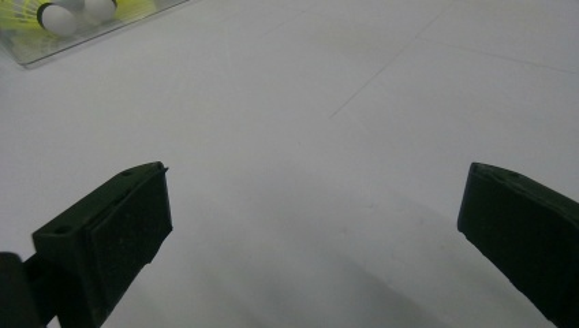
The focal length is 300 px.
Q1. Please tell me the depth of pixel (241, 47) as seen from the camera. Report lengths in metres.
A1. roughly 0.262 metres

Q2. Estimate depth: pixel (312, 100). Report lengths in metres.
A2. roughly 0.202 metres

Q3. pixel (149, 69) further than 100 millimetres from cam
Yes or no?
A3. yes

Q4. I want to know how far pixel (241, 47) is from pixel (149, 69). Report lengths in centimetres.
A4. roughly 7.9 centimetres

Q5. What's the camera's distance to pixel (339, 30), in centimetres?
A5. roughly 27.3 centimetres

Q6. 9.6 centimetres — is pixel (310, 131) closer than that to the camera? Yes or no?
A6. no

